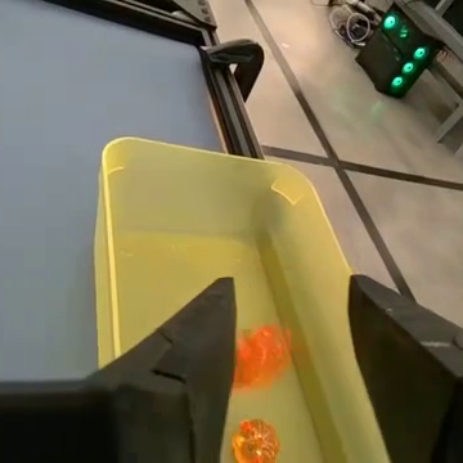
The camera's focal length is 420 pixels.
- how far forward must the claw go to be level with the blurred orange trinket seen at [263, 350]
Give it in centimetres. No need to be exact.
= 11
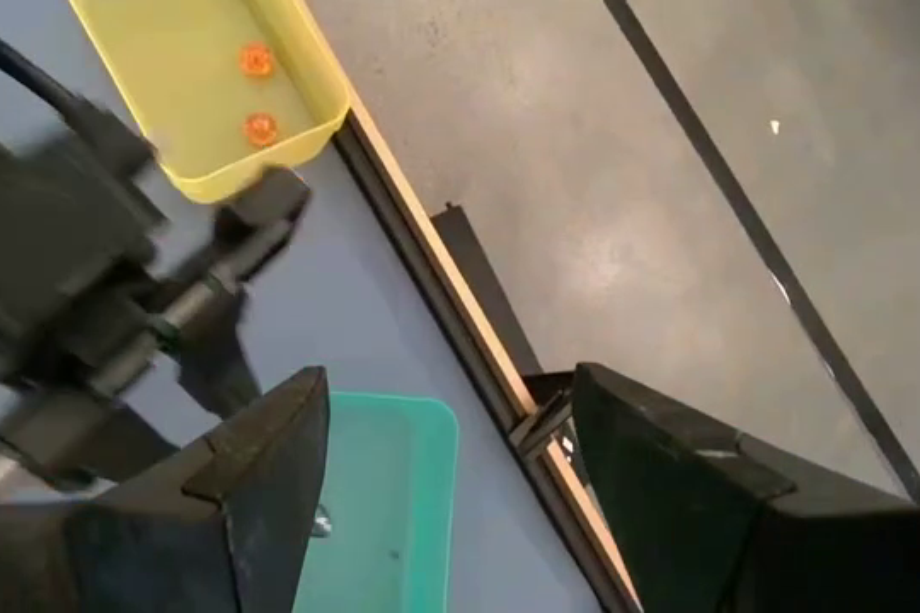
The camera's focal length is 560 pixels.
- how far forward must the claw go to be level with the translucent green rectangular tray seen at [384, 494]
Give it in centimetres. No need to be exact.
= 22
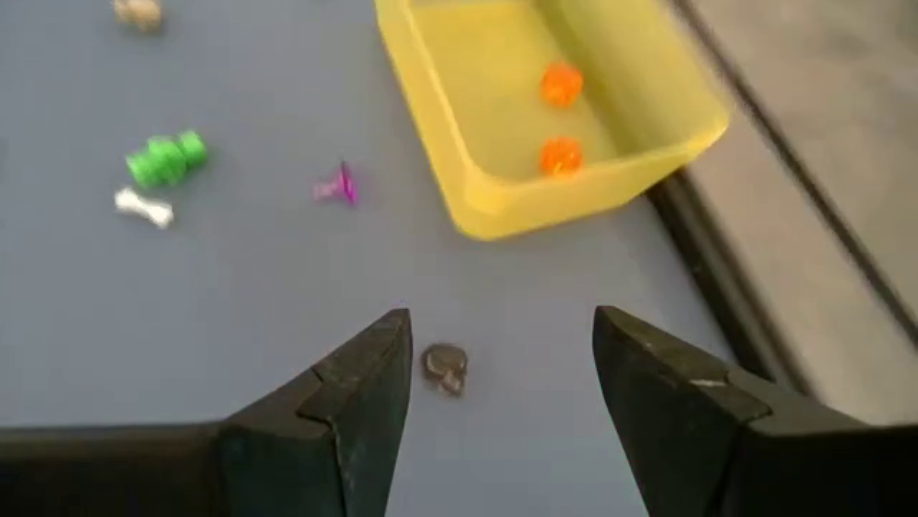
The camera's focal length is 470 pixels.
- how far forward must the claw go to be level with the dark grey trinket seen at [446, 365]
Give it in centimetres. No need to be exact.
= 8
